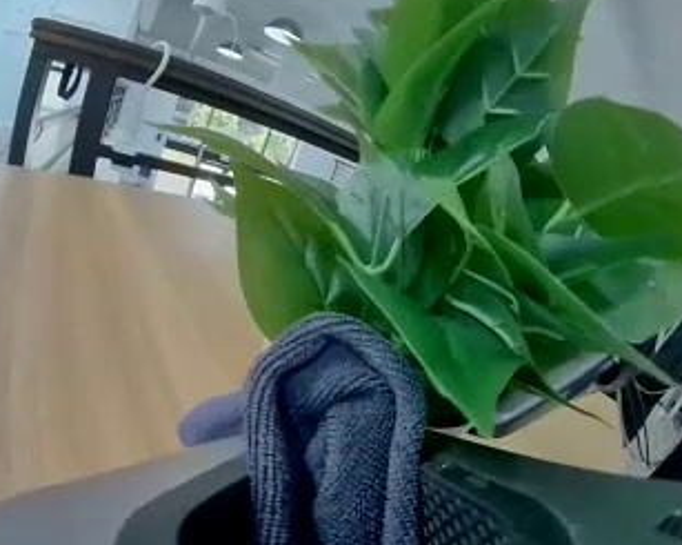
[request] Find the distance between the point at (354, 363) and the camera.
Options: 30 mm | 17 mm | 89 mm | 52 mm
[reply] 89 mm
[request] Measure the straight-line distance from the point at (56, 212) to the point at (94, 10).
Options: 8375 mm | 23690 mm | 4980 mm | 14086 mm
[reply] 4980 mm
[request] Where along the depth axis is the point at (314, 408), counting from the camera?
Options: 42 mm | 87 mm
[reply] 87 mm
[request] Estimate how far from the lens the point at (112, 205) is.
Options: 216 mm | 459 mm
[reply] 459 mm
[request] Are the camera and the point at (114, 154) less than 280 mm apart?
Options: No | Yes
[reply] No
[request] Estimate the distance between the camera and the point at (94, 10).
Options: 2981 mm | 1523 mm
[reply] 2981 mm
